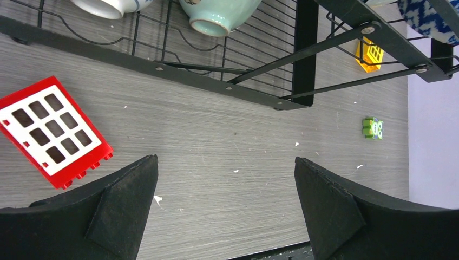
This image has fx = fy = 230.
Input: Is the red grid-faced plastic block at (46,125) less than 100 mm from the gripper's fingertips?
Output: no
